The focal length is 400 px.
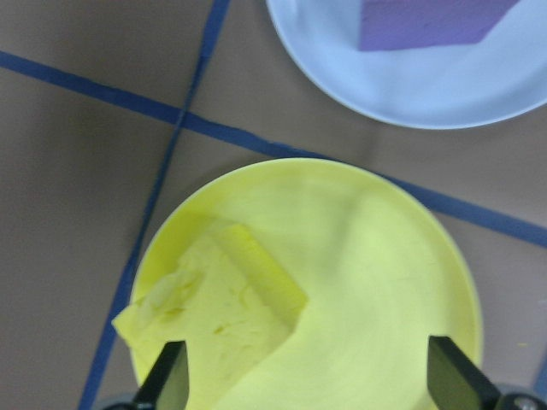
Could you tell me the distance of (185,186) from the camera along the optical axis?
262 mm

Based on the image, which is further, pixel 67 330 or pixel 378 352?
pixel 67 330

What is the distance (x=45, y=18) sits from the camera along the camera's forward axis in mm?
273

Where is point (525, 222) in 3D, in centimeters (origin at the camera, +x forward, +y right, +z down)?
(22.6, 14.2, 1.0)

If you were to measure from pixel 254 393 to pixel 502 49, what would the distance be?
25.0 centimetres

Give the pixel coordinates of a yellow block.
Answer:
(224, 311)

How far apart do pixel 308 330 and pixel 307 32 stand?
17.9 centimetres

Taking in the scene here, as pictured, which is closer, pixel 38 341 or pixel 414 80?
pixel 414 80

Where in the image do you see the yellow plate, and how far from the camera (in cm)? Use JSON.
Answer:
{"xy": [385, 282], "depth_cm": 23.4}

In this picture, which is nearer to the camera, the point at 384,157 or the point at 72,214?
the point at 384,157

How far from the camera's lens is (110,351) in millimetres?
272

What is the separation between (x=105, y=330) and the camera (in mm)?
273

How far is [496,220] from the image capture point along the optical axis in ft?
0.751

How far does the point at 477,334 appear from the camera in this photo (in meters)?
0.221

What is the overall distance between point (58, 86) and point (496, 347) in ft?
1.082

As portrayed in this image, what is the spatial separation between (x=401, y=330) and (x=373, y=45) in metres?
0.166

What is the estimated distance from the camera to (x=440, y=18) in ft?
0.638

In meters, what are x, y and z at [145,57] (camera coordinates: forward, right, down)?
(0.264, -0.088, -0.098)

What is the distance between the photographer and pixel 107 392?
27.5 centimetres
